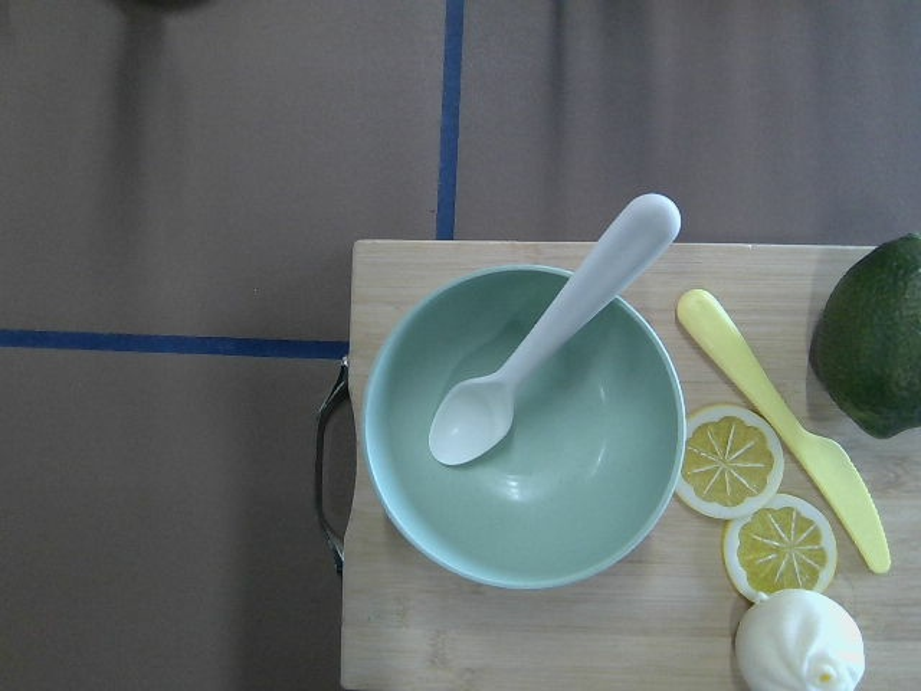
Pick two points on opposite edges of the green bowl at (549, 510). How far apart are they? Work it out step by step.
Physical size ≈ 13.5 cm
Edge pixels: (523, 267), (523, 588)
Size in pixels = 588 - 267 = 321 px
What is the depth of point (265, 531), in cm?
36.9
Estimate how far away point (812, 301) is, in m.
0.35
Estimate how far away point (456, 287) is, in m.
0.29
